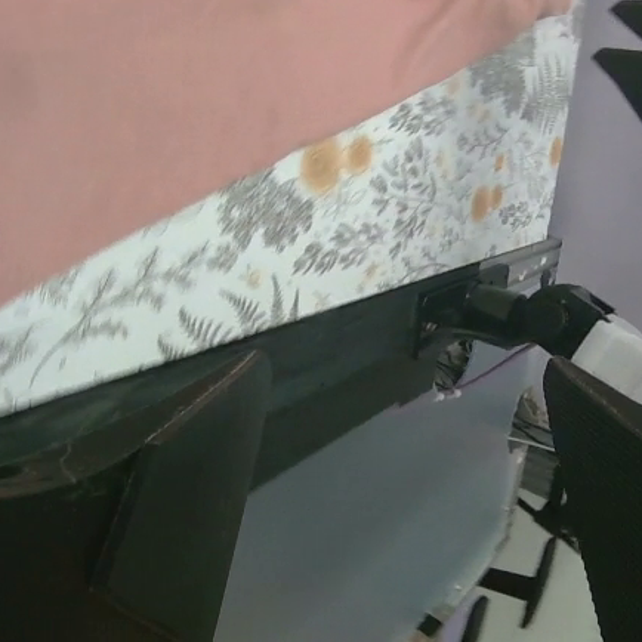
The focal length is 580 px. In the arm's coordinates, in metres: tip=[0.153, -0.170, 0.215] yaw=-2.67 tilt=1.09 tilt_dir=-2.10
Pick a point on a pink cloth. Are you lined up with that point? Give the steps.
Pink cloth: pixel (130, 71)
Where the gripper would land, going straight down: (14, 243)
Offset right in the picture ≈ 0.065 m
Offset up in the picture ≈ 0.068 m
Picture right, in the arm's axes = (cos(yaw), sin(yaw)) = (cos(-2.67), sin(-2.67)) = (-0.891, -0.454)
Picture up, in the arm's axes = (-sin(yaw), cos(yaw)) = (0.454, -0.891)
Move = offset right × picture right + offset up × picture up = 0.065 × (-0.891, -0.454) + 0.068 × (0.454, -0.891) = (-0.027, -0.090) m
Goal = tip + move = (0.153, -0.170) + (-0.027, -0.090) = (0.126, -0.260) m
Length of the move = √((-0.027)² + (-0.090)²) = 0.094 m
Lined up (within 0.02 m)? 0.094 ≥ 0.02, so no
